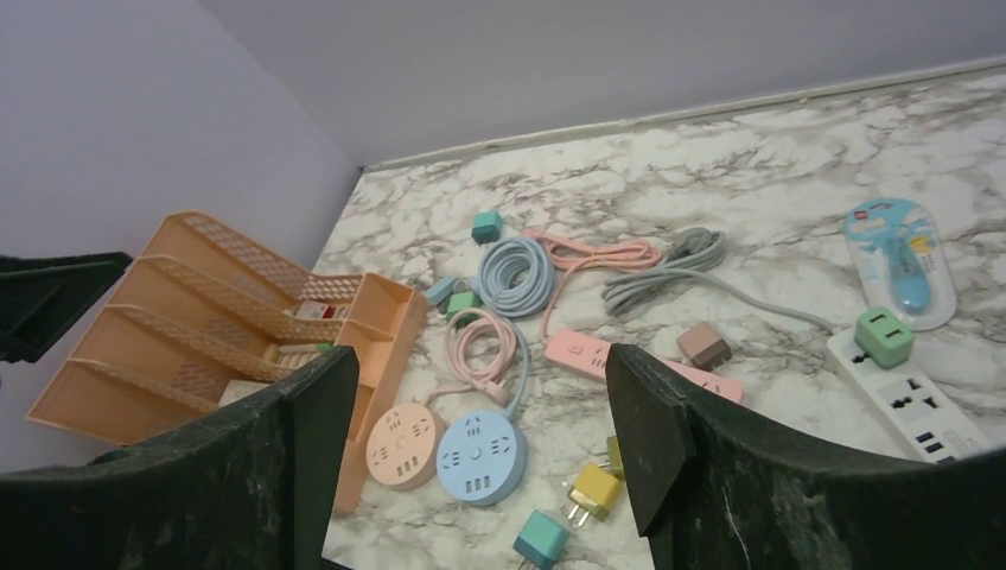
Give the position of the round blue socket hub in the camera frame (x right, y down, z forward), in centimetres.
(-2.8, 18.5, 61.0)
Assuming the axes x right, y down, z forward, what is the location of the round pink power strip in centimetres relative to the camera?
(-12.7, 18.2, 67.1)
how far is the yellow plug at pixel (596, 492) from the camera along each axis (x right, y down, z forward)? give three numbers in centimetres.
(9.2, 20.9, 52.6)
